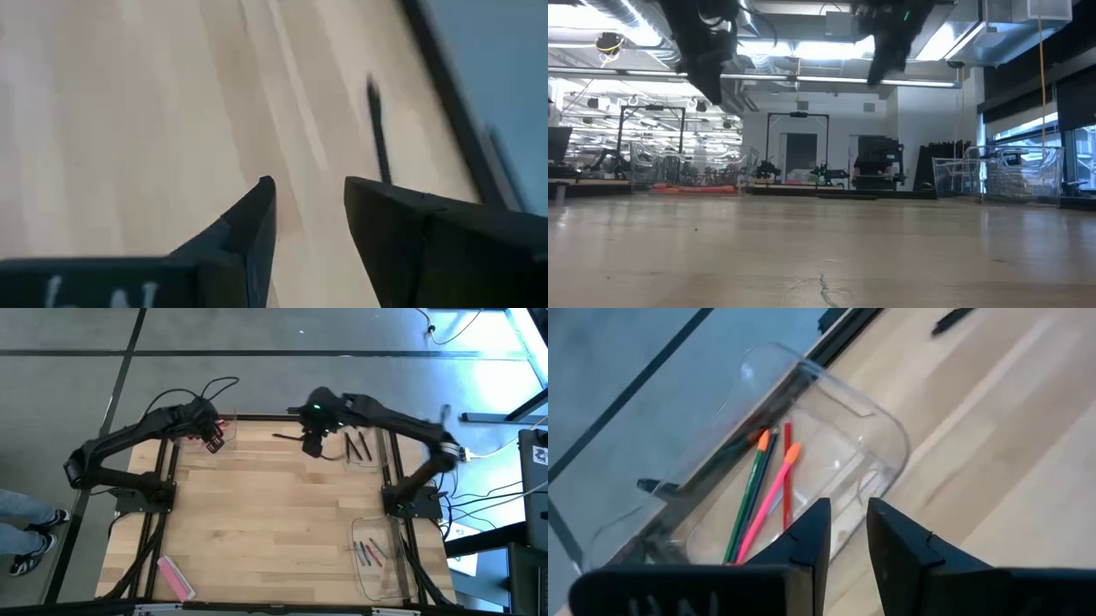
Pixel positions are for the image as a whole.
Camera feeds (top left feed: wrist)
* **TCP approach offset of the pen at (377, 127):** 24.0 centimetres
